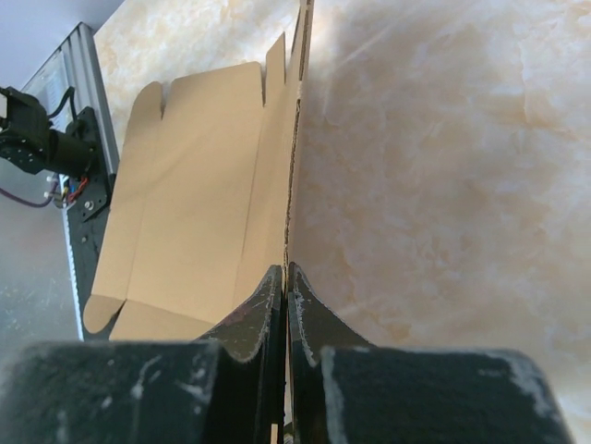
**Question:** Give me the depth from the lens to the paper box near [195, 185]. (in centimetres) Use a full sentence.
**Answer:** The depth of the paper box near [195, 185] is 45 centimetres.

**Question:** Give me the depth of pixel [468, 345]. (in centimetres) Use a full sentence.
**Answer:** The depth of pixel [468, 345] is 28 centimetres.

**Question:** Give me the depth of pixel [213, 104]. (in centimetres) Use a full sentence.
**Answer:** The depth of pixel [213, 104] is 47 centimetres.

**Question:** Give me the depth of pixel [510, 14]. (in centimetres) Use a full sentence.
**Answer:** The depth of pixel [510, 14] is 31 centimetres.

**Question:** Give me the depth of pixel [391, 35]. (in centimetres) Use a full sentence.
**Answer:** The depth of pixel [391, 35] is 36 centimetres.

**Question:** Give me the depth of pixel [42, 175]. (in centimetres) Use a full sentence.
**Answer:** The depth of pixel [42, 175] is 66 centimetres.

